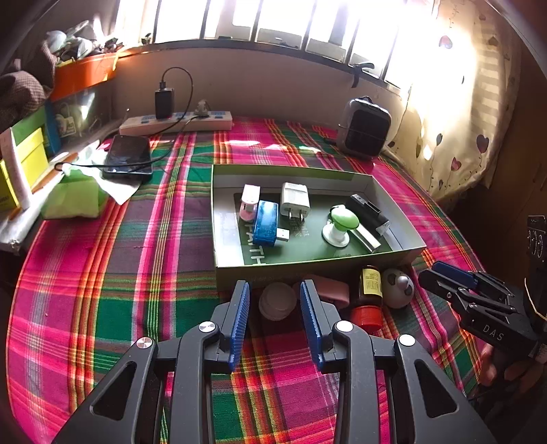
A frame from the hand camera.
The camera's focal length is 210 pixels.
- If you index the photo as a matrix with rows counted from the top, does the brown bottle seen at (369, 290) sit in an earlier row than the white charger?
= no
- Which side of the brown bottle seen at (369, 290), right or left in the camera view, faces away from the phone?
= right
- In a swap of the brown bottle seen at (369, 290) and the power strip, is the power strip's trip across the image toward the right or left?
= right
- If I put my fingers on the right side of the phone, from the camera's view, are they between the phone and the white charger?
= yes
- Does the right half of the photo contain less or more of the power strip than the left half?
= less
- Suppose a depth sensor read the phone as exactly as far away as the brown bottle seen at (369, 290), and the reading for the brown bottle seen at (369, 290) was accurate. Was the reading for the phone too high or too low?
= too low
